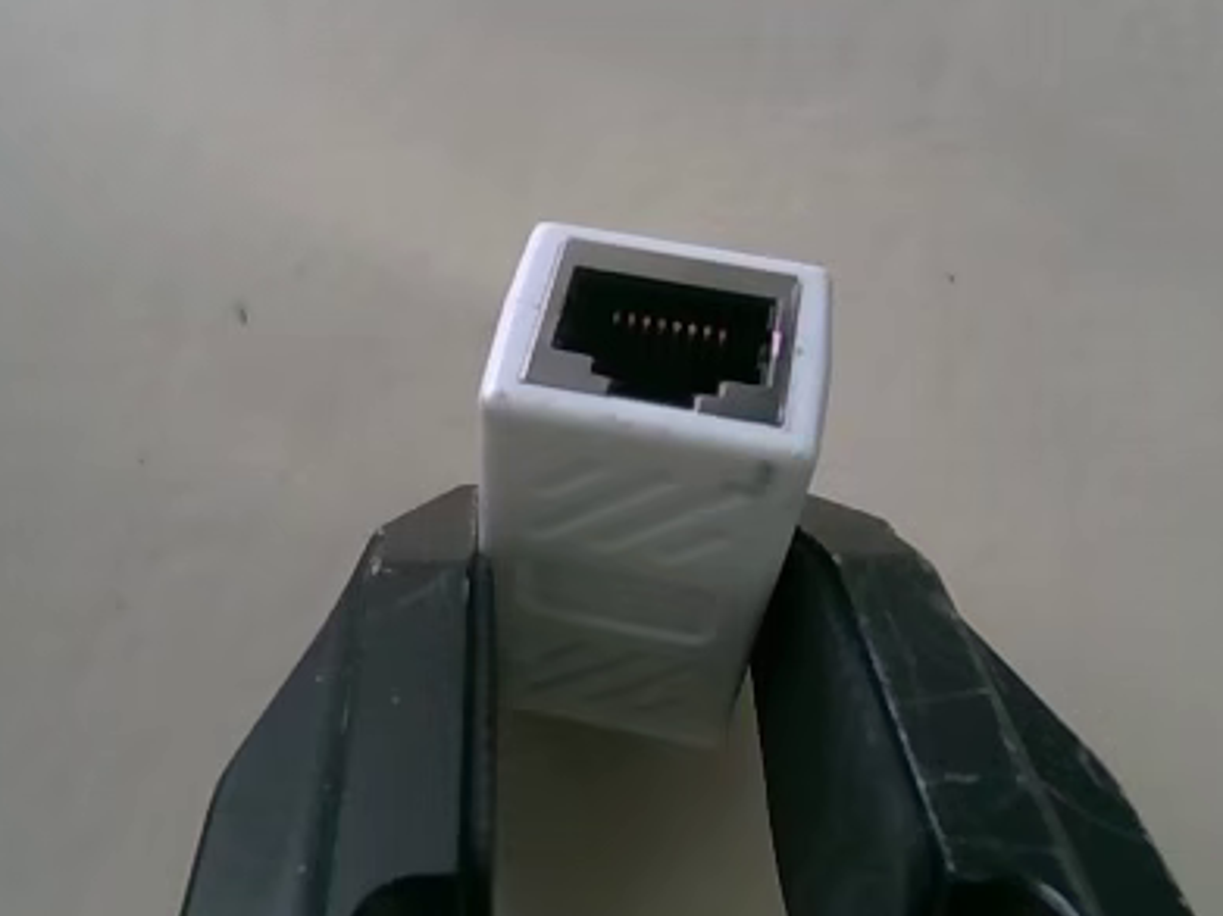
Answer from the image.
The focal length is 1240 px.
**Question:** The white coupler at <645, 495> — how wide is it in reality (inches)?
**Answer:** 0.8in

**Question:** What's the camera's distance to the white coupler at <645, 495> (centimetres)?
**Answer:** 7.9cm

